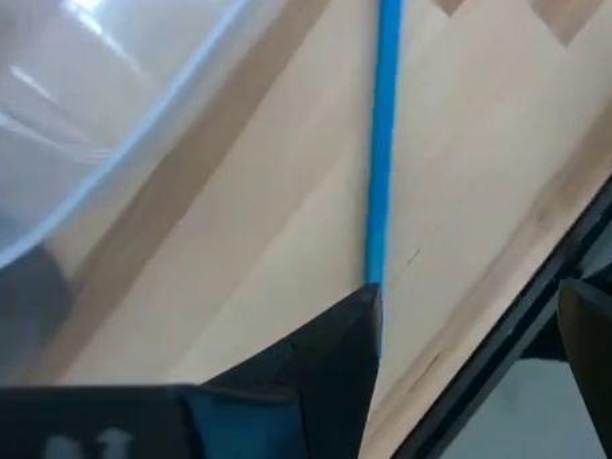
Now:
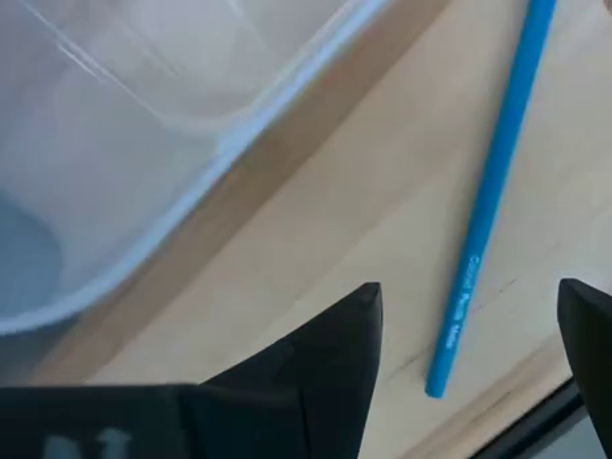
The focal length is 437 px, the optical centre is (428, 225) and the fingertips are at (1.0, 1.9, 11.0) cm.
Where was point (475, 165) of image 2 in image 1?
[362, 153]
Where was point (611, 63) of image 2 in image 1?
[458, 57]
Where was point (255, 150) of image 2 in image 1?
[163, 168]
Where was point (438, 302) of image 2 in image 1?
[356, 280]
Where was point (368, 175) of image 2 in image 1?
[272, 176]
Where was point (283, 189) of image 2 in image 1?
[197, 199]
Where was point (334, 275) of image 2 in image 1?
[259, 271]
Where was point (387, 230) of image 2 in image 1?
[298, 221]
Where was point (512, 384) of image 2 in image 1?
[440, 346]
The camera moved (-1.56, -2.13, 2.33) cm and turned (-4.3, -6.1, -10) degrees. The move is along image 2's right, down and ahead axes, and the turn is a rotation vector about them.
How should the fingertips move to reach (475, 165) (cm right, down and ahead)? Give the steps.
Match in image 1: (362, 153)
Lens distortion: small
Without the rotation = (362, 153) rotated by (4.3, 6.1, 10) degrees = (425, 113)
Parallax in y = 113 - 165 = -52 px
Pixels from centre = 113 - 225 = -112 px
Depth = (focal length · move down - pixels from centre · move ahead) / parallax = (437 · (-2.13) - (-112) · 2.33) / (-52) = (-930.81 - (-260.96)) / (-52) = -669.85 / (-52) = 12.9 cm
Right of the camera = (x - centre x) · depth / focal length = (475 - 428) · 12.9 / 437 = 1.4 cm
Down from the camera = (y - centre y) · depth / focal length = (165 - 225) · 12.9 / 437 = -1.8 cm
Offset = (right, down, depth) - fingertips = (1.4, -1.8, 12.9) - (1.0, 1.9, 11.0) = (0.4, -3.7, 1.9) cm
If I closed now, would that point be between the fingertips? no
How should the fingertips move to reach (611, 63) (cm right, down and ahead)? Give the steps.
Match in image 1: (458, 57)
Lens distortion: small
Without the rotation = (458, 57) rotated by (4.3, 6.1, 10) degrees = (540, 27)
Parallax in x = 540 - 611 = -71 px
Pixels from centre = 540 - 428 = 112 px
Depth = (focal length · move right - pixels from centre · move ahead) / parallax = (437 · (-1.56) - 112 · 2.33) / (-71) = (-681.72 - 260.96) / (-71) = -942.68 / (-71) = 13.3 cm
Right of the camera = (x - centre x) · depth / focal length = (611 - 428) · 13.3 / 437 = 5.6 cm
Down from the camera = (y - centre y) · depth / focal length = (63 - 225) · 13.3 / 437 = -4.9 cm
Offset = (right, down, depth) - fingertips = (5.6, -4.9, 13.3) - (1.0, 1.9, 11.0) = (4.6, -6.8, 2.3) cm
If I closed now, would that point be between the fingertips? no
